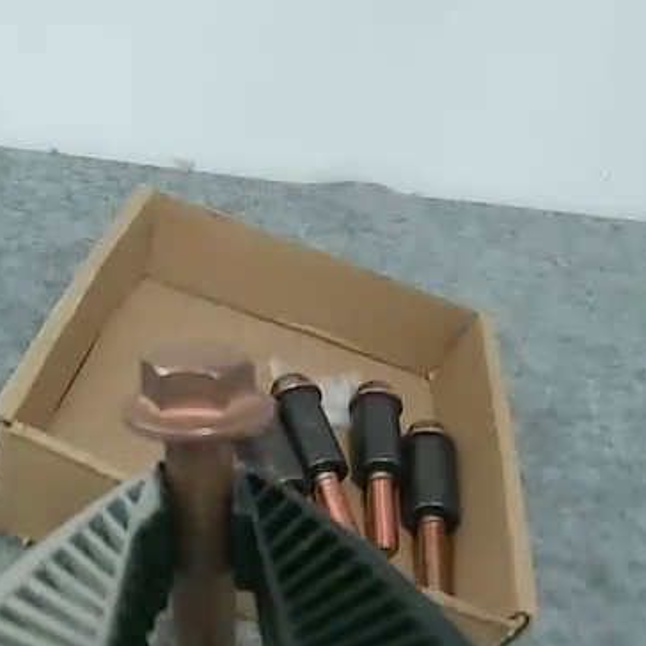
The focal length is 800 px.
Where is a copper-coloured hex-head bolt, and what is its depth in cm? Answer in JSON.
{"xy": [433, 504], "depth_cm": 24.4}
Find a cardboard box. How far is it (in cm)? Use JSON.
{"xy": [176, 270], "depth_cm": 30.0}
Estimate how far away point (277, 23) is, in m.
0.383
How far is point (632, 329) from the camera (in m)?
0.379
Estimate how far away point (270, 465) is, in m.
0.248
